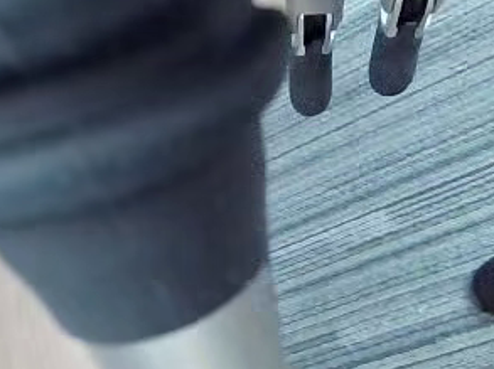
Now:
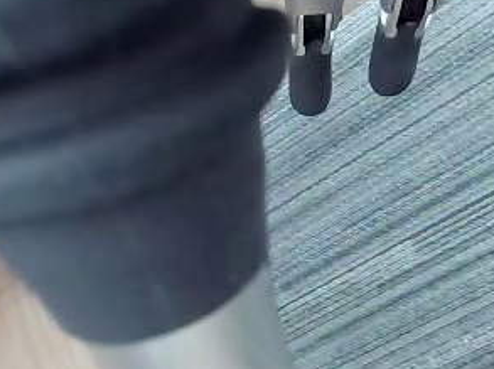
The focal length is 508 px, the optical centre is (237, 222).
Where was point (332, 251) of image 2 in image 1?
[311, 211]
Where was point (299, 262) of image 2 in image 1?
[279, 217]
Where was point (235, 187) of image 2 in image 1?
on the gripper
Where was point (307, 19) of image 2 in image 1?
on the gripper
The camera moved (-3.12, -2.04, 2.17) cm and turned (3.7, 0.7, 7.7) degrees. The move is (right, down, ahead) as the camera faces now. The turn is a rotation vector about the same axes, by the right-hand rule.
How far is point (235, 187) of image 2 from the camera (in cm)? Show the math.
In image 1: it moves with the camera, so can't triangulate
Estimated depth: about 8.1 cm
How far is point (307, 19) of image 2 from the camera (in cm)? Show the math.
In image 1: it moves with the camera, so can't triangulate
Estimated depth: about 16.0 cm
